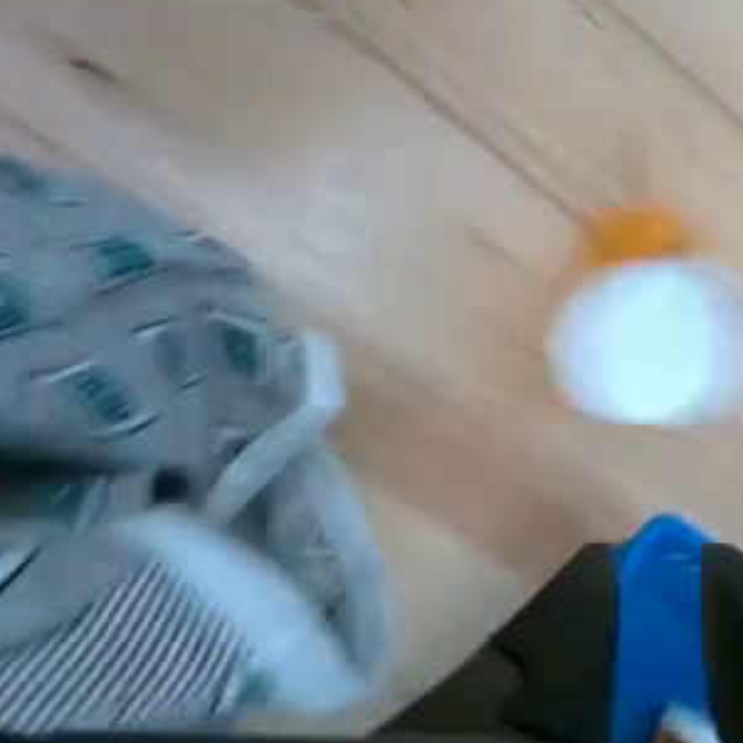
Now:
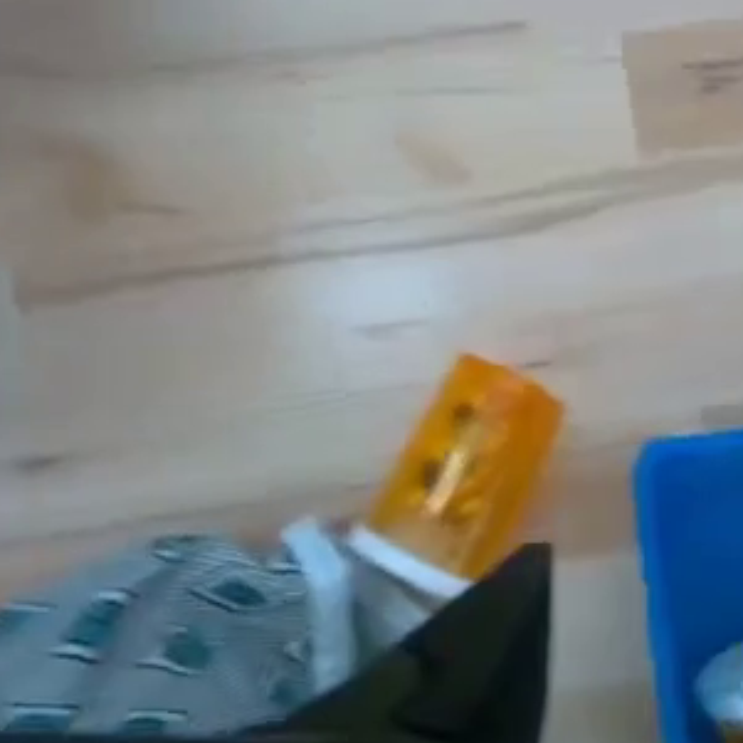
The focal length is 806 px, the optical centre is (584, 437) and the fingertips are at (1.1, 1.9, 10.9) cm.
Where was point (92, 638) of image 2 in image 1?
[117, 270]
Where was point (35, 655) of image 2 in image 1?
[58, 238]
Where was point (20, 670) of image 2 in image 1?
[21, 234]
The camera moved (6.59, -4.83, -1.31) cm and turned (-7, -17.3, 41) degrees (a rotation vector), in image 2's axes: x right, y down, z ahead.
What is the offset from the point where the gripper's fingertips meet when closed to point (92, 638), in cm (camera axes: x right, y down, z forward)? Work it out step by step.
Same point in image 1: (117, 270)
Lens distortion: small
Corrected for the turn = (117, 270) rotated by (7, 17.3, -41) degrees = (355, 434)
Shift in x = 355 - 92 = 263 px
Pixels from centre = 355 - 584 = -229 px
Depth = (focal length × move right - pixels from centre × move ahead) / shift = (806 × 6.59 - (-229) × (-1.31)) / 263 = (5311.54 - 299.99) / 263 = 5011.55 / 263 = 19.1 cm
Right of the camera = (x - centre x) × depth / focal length = (92 - 584) × 19.1 / 806 = -11.7 cm
Down from the camera = (y - centre y) × depth / focal length = (638 - 437) × 19.1 / 806 = 4.8 cm
From the fingertips = (right, down, depth) - fingertips = (-11.7, 4.8, 19.1) - (1.1, 1.9, 10.9) = (-12.8, 2.9, 8.2) cm
If I closed now, would that point be between the fingertips? no
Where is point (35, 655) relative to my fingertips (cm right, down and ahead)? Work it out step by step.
Same point in image 1: (58, 238)
Lens distortion: small
Corrected for the turn = (58, 238) rotated by (7, 17.3, -41) degrees = (305, 445)
Shift in x = 305 - 35 = 270 px
Pixels from centre = 305 - 584 = -279 px
Depth = (focal length × move right - pixels from centre × move ahead) / shift = (806 × 6.59 - (-279) × (-1.31)) / 270 = (5311.54 - 365.49) / 270 = 4946.05 / 270 = 18.3 cm
Right of the camera = (x - centre x) × depth / focal length = (35 - 584) × 18.3 / 806 = -12.5 cm
Down from the camera = (y - centre y) × depth / focal length = (655 - 437) × 18.3 / 806 = 4.9 cm
From the fingertips = (right, down, depth) - fingertips = (-12.5, 4.9, 18.3) - (1.1, 1.9, 10.9) = (-13.6, 3.0, 7.4) cm
If I closed now, would that point be between the fingertips? no
